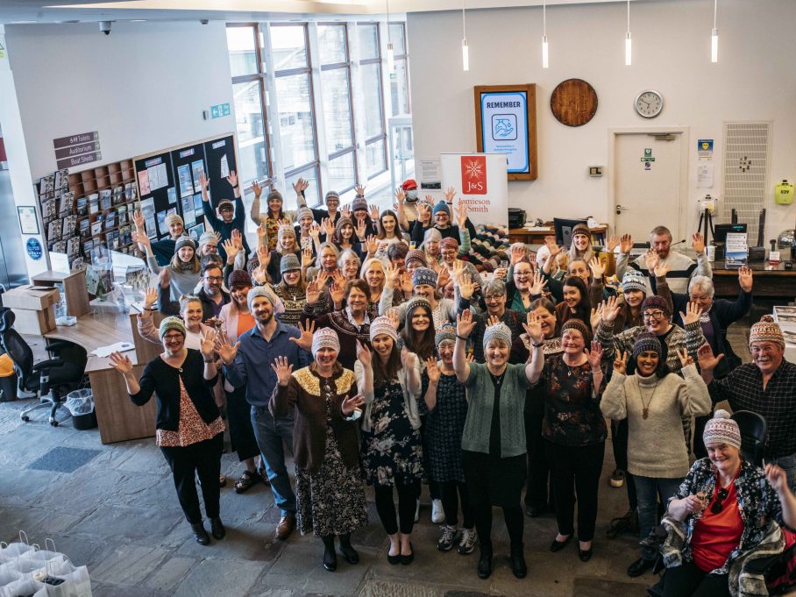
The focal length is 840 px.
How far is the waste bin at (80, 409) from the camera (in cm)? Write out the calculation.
Edge pixels: (81, 388), (81, 430)
Physical span ≈ 37.1 cm
Apparent span = 430 − 388 = 42 px
Distance = focal length × physical span ÷ apparent span = 840 × 37.1 ÷ 42 = 742.0 cm
